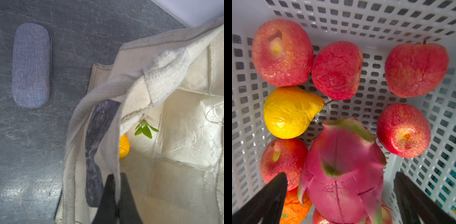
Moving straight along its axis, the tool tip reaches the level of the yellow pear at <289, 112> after 4.6 centimetres.
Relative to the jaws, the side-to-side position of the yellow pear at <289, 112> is 4.8 centimetres left.
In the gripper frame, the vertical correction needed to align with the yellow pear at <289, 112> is 2.9 centimetres up.
